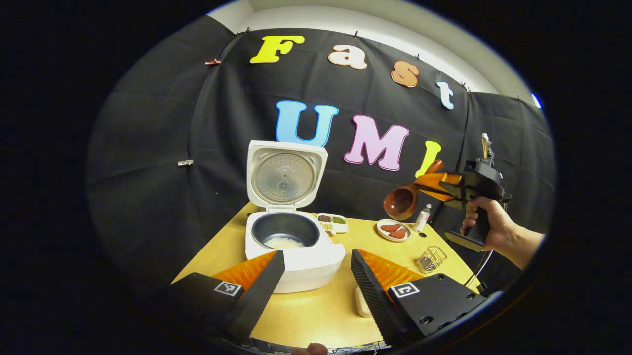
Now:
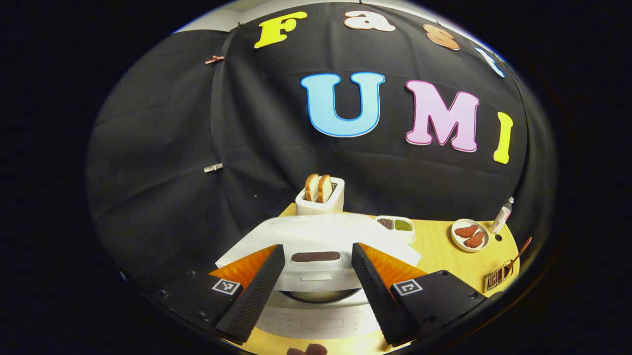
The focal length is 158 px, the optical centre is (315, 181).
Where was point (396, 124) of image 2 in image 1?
[339, 146]
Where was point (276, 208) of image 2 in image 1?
[234, 207]
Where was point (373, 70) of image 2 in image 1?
[332, 104]
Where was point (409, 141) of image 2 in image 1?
[346, 160]
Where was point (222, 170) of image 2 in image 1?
[192, 166]
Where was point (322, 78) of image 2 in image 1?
[293, 104]
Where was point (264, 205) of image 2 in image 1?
[224, 202]
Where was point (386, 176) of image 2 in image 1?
[325, 184]
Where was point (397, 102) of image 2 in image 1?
[344, 130]
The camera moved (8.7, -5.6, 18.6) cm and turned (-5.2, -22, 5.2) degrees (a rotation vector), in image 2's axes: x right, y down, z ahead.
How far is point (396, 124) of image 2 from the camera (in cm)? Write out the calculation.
Match in image 1: (339, 146)
Lens distortion: too large to triangulate
Depth ≈ 50.1 cm
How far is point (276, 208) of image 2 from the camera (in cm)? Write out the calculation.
Match in image 1: (234, 207)
Lens distortion: too large to triangulate
Depth ≈ 83.6 cm
